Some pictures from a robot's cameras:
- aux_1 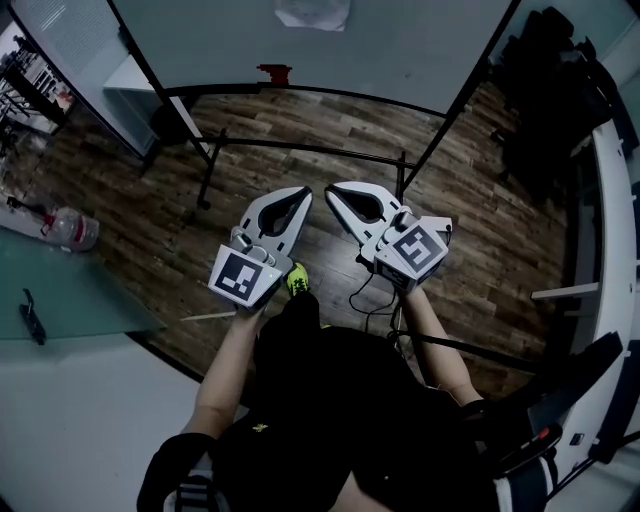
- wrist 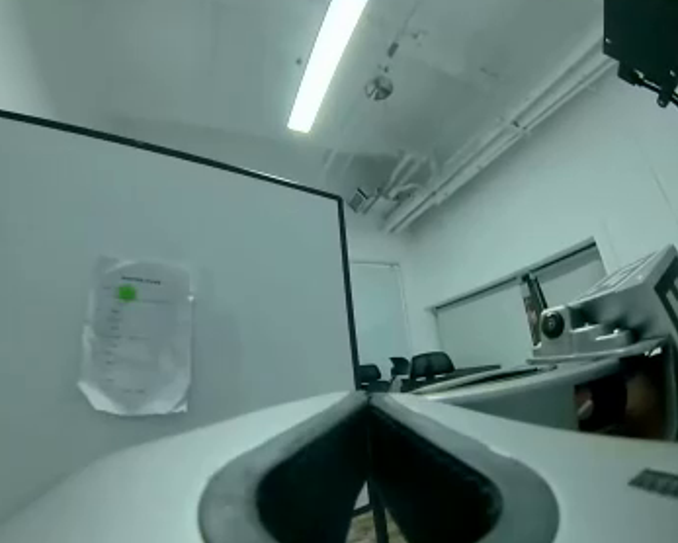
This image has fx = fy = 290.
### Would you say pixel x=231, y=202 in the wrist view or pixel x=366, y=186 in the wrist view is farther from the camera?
It would be pixel x=366, y=186 in the wrist view.

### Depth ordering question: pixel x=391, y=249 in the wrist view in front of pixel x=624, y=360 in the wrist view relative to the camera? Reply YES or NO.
NO

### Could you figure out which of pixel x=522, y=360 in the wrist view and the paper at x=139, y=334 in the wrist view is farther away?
Farther: pixel x=522, y=360 in the wrist view

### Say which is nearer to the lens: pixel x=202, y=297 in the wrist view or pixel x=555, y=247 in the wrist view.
Pixel x=202, y=297 in the wrist view, I think.

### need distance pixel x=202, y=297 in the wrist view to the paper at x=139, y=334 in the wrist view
Around 0.14 metres, point to point.

